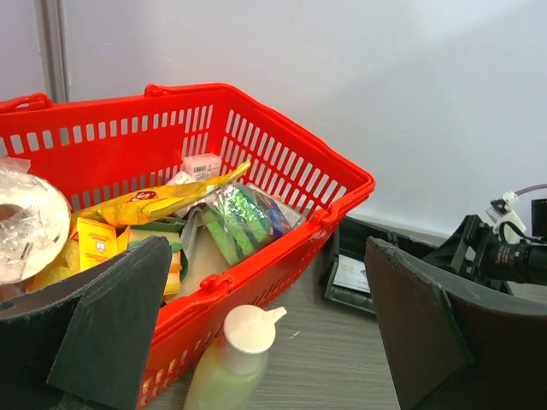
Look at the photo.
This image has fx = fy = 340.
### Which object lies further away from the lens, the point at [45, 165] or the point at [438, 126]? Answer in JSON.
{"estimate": "point at [438, 126]"}

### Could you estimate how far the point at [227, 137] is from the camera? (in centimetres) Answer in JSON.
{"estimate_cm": 59.3}

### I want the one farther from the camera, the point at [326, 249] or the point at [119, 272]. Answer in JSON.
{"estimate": "point at [326, 249]"}

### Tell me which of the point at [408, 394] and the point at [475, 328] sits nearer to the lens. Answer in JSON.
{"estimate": "point at [475, 328]"}

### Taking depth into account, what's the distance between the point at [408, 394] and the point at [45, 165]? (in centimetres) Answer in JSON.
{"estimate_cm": 44.7}

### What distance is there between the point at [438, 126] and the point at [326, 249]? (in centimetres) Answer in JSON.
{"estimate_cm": 35.2}

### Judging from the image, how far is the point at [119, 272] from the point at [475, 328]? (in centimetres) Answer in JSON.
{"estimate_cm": 9.5}

